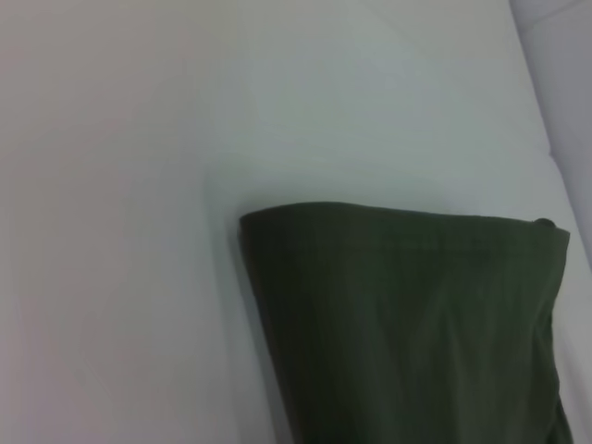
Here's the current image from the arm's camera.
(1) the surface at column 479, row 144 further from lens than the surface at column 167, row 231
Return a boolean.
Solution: True
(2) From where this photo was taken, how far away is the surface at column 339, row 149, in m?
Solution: 0.302 meters.
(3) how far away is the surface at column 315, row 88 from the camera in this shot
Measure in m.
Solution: 0.304 meters.
